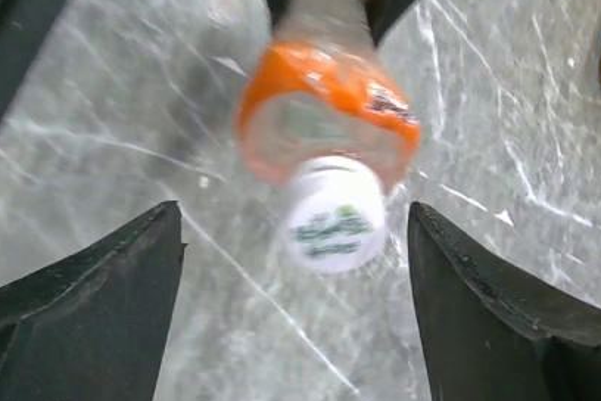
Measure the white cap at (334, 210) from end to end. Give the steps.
Real size ≈ 3.3 cm
Edge pixels: (334, 157), (334, 272)
Apparent size = 272 - 157 = 115 px
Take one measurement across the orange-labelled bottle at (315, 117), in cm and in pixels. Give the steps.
Real size ≈ 5.9 cm
Edge pixels: (241, 144), (397, 89)
Apparent size = √((397 - 241)² + (144 - 89)²) = 165 px
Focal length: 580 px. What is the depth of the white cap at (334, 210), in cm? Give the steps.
Depth = focal length · real size / apparent size = 580 · 3.3 / 115 = 16.6 cm
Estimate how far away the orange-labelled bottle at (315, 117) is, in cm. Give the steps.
Depth = focal length · real size / apparent size = 580 · 5.9 / 165 = 20.7 cm
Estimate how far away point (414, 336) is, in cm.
50.3
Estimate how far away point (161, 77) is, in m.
0.403
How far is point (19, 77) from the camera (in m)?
0.368
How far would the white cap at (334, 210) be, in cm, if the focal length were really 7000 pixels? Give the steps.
Depth = focal length · real size / apparent size = 7000 · 3.3 / 115 = 200.9 cm
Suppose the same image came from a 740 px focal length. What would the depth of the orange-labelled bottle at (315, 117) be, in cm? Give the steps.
Depth = focal length · real size / apparent size = 740 · 5.9 / 165 = 26.5 cm
